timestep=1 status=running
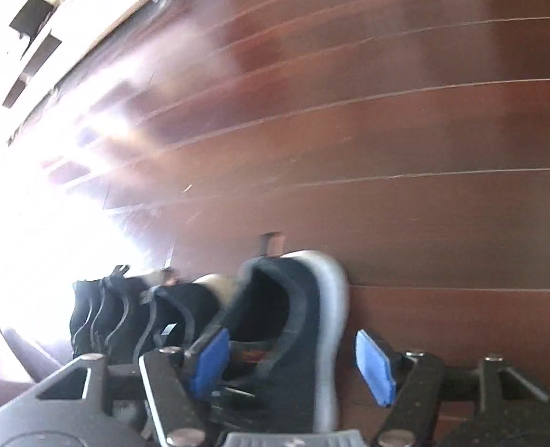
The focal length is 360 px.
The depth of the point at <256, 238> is 32.7 cm.
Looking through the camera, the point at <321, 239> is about 29.9 cm away.
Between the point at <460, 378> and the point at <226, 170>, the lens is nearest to the point at <460, 378>.
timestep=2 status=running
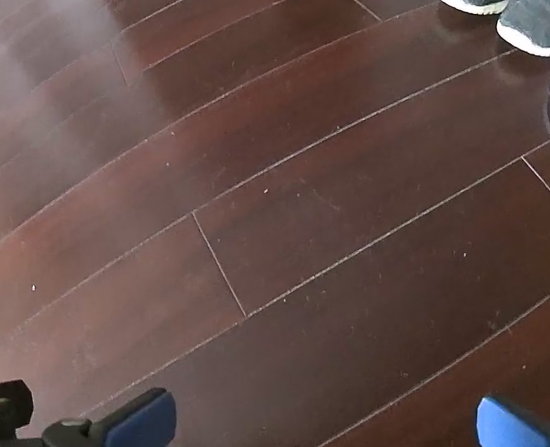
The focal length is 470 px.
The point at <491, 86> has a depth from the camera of 44.2 cm.
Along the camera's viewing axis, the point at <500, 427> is 10.1 cm out.
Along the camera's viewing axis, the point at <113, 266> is 43.0 cm out.
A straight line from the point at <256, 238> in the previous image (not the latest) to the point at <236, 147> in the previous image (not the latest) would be 11.0 cm long.
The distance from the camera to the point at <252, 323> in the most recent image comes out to 37.6 cm.
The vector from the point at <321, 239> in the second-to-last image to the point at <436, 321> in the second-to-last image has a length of 11.5 cm.
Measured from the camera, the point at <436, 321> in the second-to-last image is 24.0 cm away.
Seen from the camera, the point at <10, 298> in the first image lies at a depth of 61.9 cm.
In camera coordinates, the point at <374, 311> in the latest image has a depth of 35.9 cm.
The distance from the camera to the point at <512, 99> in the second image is 43.0 cm.
